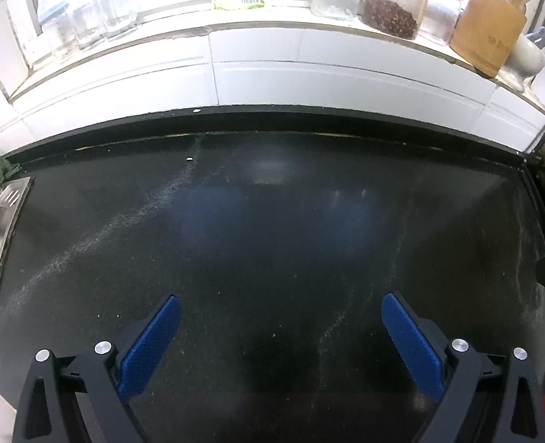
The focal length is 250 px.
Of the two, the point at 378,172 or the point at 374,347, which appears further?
the point at 378,172

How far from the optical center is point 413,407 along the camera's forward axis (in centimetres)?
17.1

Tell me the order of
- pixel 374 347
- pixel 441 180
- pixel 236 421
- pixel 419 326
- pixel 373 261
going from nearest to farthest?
pixel 419 326
pixel 236 421
pixel 374 347
pixel 373 261
pixel 441 180

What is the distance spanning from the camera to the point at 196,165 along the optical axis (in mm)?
340

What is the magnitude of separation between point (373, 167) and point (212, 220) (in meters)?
0.236

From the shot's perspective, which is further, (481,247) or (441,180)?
(441,180)

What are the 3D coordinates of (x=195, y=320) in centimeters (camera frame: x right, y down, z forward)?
(-7.7, 9.8, 22.7)

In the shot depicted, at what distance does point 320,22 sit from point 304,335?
36.2 centimetres

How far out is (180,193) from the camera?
312 mm

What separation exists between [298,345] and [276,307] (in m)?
0.043

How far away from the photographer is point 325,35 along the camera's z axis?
251mm

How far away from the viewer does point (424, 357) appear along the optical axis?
66 mm

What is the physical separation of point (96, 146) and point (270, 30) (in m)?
0.367

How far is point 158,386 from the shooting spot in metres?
0.187

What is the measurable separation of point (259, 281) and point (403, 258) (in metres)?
0.168

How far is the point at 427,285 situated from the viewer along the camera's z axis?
0.244m

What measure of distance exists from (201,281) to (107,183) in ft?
0.760

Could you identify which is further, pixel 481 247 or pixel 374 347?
pixel 481 247

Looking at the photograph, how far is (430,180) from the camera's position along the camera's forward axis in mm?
331

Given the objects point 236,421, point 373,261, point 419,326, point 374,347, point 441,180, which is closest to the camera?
point 419,326

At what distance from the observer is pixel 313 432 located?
0.548 feet

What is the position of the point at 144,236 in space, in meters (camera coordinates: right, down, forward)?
(-0.156, 0.018, 0.277)

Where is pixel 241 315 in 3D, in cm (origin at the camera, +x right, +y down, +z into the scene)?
(-3.0, 9.2, 23.1)
